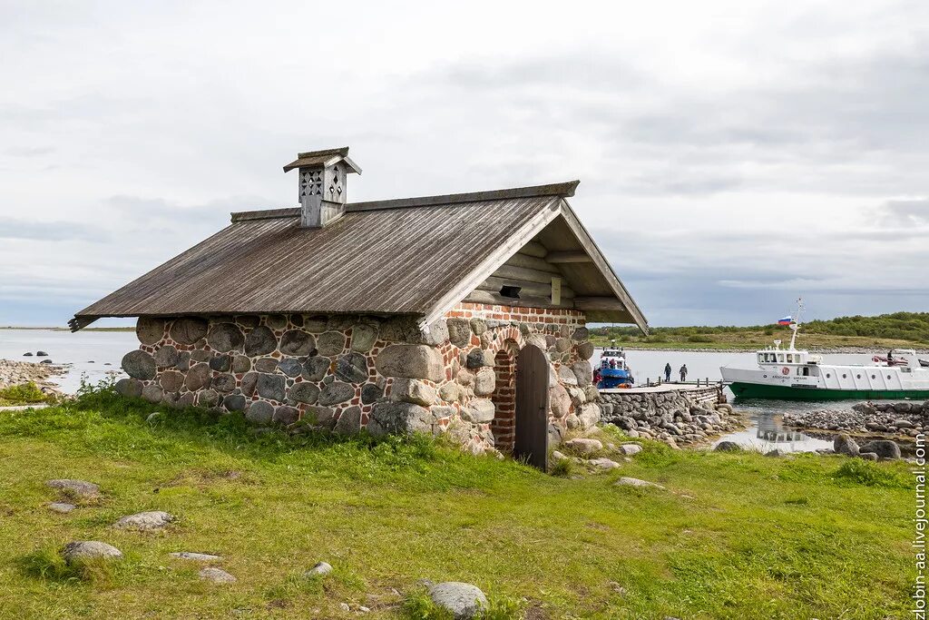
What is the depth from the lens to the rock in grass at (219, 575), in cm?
611.7
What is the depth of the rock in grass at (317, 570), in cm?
627.7
